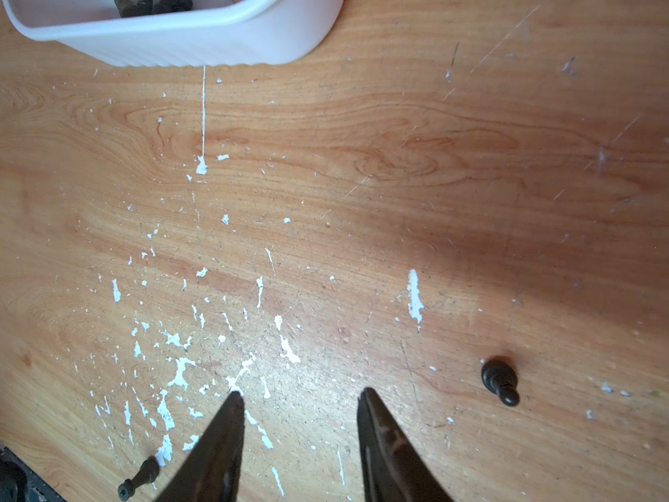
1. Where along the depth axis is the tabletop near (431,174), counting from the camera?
6.5 inches
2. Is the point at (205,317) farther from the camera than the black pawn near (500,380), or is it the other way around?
the point at (205,317)
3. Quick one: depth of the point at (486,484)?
6.6 inches
